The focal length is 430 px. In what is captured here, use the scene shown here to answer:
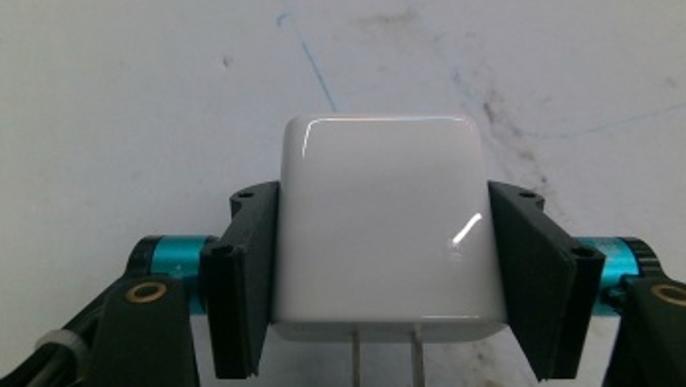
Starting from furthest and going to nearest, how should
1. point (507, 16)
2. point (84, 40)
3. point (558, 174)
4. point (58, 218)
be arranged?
point (507, 16) > point (84, 40) > point (558, 174) > point (58, 218)

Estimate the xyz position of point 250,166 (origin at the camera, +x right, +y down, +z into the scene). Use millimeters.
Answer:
(-32, -9, 149)

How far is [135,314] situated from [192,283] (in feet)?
0.05

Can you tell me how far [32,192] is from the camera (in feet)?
0.46

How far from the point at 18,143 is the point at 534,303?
16.9 centimetres

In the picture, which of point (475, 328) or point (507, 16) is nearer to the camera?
point (475, 328)

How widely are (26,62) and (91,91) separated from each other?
0.106 ft

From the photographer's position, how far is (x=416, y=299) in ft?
0.29

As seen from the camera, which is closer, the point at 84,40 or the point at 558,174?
the point at 558,174

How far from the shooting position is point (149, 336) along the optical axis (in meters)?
0.06

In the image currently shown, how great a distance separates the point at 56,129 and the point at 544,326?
0.17m

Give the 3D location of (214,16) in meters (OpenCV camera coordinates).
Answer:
(-0.056, -0.077, 0.189)

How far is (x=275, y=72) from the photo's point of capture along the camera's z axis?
17.4cm

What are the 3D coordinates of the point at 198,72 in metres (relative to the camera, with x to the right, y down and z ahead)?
(-0.057, -0.048, 0.171)

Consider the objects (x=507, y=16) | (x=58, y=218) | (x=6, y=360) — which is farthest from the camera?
(x=507, y=16)

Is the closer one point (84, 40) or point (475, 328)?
point (475, 328)

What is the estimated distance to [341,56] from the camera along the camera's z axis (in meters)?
0.18

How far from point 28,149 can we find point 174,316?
12.3cm

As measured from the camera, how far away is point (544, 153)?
160 mm

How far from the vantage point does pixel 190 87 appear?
0.17 m

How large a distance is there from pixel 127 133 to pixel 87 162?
0.055ft

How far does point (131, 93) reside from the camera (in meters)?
0.16

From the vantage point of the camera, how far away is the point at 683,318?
6.3 centimetres
